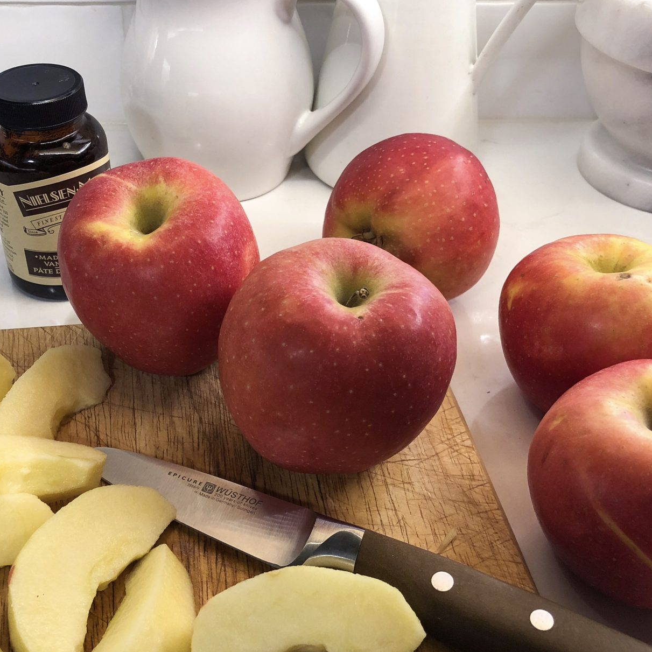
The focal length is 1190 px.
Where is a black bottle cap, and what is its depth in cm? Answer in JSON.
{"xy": [36, 96], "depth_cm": 49.6}
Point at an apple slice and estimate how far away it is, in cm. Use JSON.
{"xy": [300, 626], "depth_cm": 40.2}
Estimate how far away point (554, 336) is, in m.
0.469
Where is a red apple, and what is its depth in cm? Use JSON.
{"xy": [334, 355], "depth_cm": 42.2}
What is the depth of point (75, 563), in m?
0.423
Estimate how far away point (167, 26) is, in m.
0.562
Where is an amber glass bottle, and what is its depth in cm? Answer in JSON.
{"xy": [38, 165], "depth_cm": 51.1}
